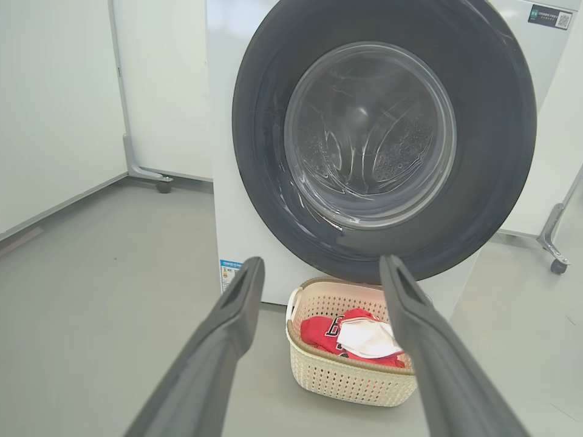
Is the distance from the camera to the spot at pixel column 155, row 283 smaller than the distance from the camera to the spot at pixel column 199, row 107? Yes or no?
yes

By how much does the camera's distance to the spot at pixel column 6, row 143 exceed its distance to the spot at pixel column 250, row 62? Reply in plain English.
Depth difference is 320 mm.

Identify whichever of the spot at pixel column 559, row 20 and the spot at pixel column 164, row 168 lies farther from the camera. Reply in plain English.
It would be the spot at pixel column 164, row 168.

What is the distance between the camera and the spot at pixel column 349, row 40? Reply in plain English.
About 478 mm from the camera.

